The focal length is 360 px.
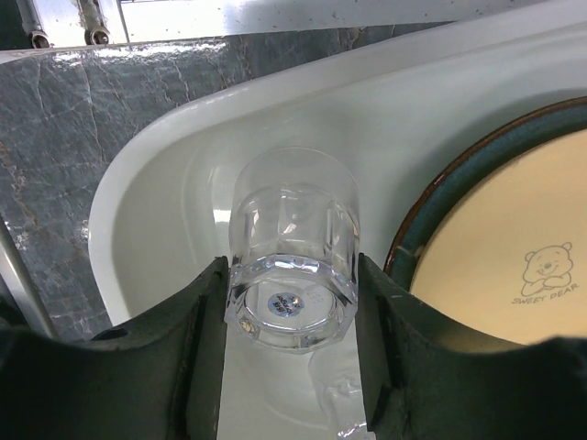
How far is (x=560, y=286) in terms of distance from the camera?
0.237 m

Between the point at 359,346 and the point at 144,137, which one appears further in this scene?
the point at 359,346

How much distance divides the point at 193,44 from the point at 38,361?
166mm

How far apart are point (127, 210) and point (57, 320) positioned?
158 millimetres

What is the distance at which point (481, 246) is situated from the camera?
217mm

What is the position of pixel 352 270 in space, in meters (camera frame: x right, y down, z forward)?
(0.019, 0.018, 0.130)

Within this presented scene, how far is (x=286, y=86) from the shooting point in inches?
4.21

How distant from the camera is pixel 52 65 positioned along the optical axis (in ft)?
0.554

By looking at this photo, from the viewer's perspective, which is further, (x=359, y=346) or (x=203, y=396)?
(x=359, y=346)

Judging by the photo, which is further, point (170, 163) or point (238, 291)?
point (170, 163)

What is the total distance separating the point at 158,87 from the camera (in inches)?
6.99

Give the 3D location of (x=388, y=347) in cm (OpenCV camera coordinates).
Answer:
(2.4, 3.4, 9.6)

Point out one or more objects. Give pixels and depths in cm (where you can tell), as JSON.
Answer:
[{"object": "tub", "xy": [165, 183], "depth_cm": 16.8}, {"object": "clear faceted glass", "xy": [293, 266]}, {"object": "plate", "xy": [504, 266], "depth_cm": 22.6}]

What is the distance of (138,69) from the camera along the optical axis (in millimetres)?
173

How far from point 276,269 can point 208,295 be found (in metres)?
0.023

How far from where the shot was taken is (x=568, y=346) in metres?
0.037

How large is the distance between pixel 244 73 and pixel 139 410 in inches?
6.21

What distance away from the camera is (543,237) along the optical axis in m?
0.219
